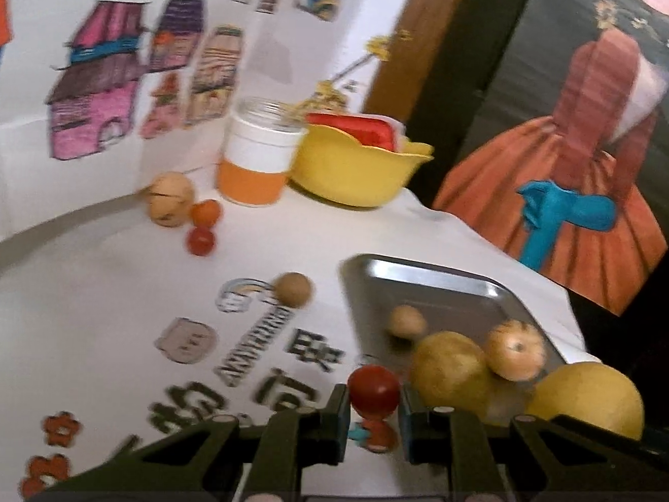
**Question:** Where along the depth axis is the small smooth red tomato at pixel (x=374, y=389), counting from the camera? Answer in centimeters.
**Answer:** 15.0

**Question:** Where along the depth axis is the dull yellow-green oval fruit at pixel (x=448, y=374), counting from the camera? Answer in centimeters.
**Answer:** 21.7

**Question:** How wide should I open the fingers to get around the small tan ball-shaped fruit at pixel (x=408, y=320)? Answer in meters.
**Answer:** 0.031

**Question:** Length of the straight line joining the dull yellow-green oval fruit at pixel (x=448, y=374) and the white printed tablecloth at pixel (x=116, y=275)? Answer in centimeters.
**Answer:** 24.1

